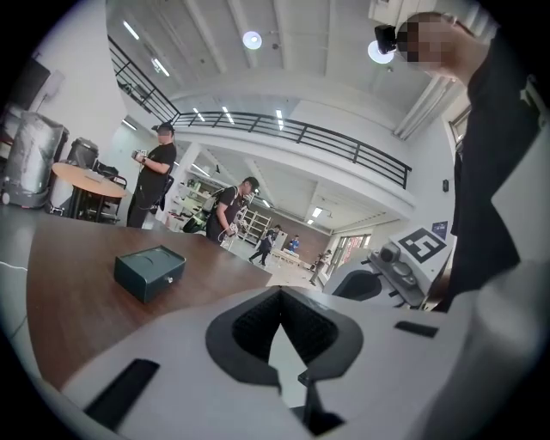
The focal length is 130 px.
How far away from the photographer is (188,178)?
3118mm

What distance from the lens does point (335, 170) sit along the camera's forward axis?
85.62 inches

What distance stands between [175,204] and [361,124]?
537.4cm

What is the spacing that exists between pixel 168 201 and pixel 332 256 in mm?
5795

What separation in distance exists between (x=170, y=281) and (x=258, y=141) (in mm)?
2815

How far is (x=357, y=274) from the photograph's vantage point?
0.158 metres

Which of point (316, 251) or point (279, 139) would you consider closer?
point (279, 139)

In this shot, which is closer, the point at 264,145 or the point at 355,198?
the point at 264,145

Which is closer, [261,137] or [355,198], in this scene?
[261,137]

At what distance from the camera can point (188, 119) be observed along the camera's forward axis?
141.77 inches

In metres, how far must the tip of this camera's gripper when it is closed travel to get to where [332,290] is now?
0.083

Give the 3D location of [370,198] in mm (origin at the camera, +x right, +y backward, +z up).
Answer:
(1679, -2049, 422)

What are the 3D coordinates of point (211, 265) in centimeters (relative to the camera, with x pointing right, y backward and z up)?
(-40.3, -72.1, -26.2)

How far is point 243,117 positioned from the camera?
3080 mm

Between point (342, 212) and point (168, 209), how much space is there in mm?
5138

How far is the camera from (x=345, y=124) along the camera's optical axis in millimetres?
2561

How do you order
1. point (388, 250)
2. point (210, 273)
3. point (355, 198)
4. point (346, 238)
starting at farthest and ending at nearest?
1. point (346, 238)
2. point (355, 198)
3. point (210, 273)
4. point (388, 250)

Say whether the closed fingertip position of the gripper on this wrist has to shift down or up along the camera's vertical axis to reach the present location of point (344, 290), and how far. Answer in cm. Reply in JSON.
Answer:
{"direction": "down", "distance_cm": 3.8}

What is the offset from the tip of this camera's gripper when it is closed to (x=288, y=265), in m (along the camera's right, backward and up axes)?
(0.412, -5.068, -1.716)

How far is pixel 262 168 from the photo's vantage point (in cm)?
369.6

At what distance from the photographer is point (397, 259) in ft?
0.448

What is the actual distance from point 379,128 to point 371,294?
4247mm

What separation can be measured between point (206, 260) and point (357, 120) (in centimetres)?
419.6

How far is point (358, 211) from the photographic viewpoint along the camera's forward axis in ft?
11.159

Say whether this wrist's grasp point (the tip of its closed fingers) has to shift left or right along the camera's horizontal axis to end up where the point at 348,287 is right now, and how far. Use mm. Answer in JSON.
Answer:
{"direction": "right", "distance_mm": 89}

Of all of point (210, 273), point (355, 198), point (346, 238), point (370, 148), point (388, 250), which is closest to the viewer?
point (388, 250)

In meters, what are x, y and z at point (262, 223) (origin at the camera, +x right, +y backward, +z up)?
(-0.627, -5.211, -0.071)
